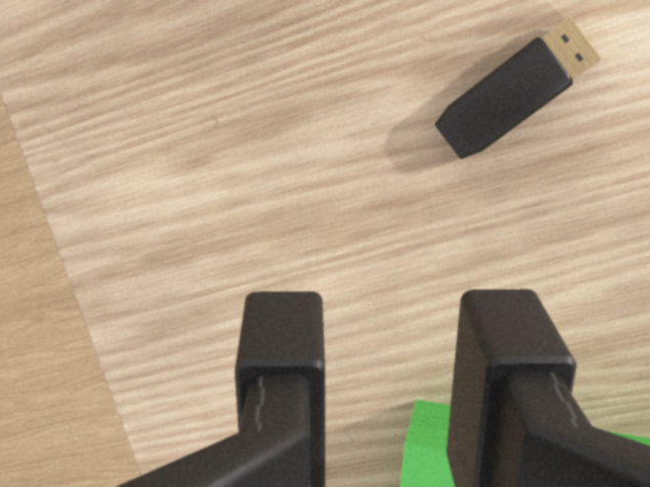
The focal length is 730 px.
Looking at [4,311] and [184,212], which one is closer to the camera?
[184,212]

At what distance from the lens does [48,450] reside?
53.06 inches

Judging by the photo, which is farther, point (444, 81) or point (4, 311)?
point (4, 311)

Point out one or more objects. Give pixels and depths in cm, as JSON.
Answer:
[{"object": "plug", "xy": [516, 89], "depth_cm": 19.6}]

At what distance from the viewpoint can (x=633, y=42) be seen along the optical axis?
196 mm

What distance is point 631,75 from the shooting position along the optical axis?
0.197 meters

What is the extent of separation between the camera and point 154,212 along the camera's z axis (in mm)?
238

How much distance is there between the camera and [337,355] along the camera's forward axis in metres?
0.234

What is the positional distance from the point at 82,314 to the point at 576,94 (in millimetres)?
174

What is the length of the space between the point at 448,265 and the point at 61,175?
5.14 inches

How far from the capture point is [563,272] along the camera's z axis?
213 mm

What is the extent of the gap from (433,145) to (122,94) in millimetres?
100

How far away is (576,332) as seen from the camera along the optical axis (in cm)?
21.6

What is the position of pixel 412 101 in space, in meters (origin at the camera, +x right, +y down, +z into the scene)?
(0.025, -0.041, 0.212)

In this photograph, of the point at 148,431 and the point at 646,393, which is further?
the point at 148,431

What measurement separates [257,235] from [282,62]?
54mm

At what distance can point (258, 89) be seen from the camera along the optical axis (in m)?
0.221

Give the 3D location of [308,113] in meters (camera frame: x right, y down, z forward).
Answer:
(-0.005, -0.039, 0.220)
